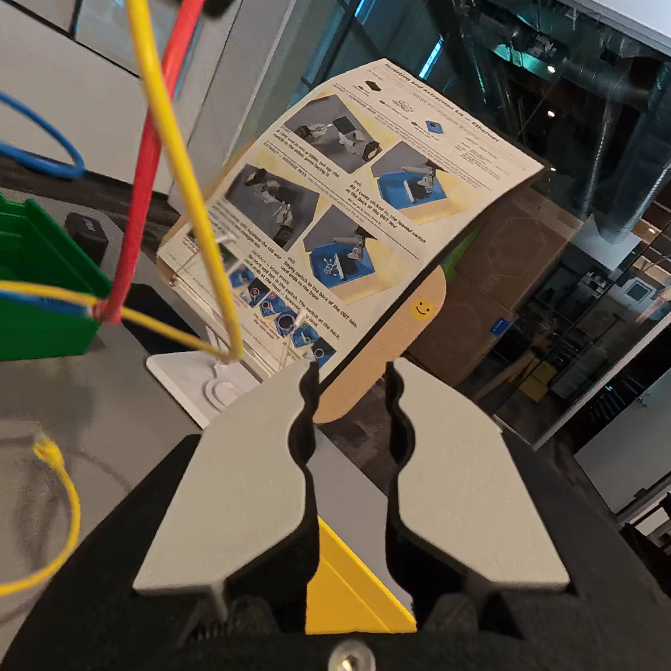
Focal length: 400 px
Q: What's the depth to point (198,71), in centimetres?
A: 329.9 centimetres.
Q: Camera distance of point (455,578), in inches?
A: 2.3 inches.
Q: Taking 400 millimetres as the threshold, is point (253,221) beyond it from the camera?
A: Yes.
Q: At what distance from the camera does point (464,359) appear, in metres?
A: 3.052 metres.
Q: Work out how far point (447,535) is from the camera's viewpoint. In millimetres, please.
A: 66 millimetres.
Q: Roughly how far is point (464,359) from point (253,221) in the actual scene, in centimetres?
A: 277.8 centimetres.
